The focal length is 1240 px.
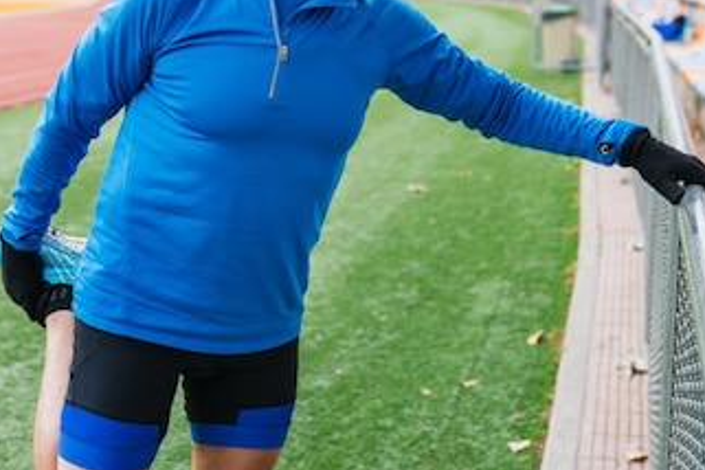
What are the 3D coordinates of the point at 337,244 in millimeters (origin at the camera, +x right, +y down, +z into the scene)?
(-96, 60, 7664)

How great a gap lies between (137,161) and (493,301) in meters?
3.99

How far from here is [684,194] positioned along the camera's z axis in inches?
108

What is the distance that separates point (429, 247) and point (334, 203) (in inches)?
57.0

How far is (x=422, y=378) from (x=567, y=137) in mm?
2353

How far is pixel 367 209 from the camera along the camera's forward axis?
28.4 feet

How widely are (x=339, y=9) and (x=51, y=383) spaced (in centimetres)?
115

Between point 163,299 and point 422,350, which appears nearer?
point 163,299

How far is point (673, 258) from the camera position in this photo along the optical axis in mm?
3016

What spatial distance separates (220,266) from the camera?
8.69 ft

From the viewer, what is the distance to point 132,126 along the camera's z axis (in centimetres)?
270

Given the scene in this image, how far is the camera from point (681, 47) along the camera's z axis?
12965mm

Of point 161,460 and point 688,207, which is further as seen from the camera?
point 161,460

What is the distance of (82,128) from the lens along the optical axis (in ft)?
9.12

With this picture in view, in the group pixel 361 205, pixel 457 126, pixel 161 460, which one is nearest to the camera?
pixel 161 460

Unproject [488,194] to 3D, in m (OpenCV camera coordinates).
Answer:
(1.00, -0.30, 9.18)

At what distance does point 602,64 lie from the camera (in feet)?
47.1

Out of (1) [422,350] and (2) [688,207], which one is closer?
(2) [688,207]

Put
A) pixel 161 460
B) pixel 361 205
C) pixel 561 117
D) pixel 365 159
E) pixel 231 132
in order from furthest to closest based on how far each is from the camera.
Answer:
pixel 365 159 → pixel 361 205 → pixel 161 460 → pixel 561 117 → pixel 231 132

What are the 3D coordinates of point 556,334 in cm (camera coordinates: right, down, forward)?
(96, 47, 588)

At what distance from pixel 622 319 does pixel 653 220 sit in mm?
1482

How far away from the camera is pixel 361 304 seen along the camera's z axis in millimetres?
6416

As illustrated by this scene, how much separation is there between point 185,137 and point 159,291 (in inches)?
13.3
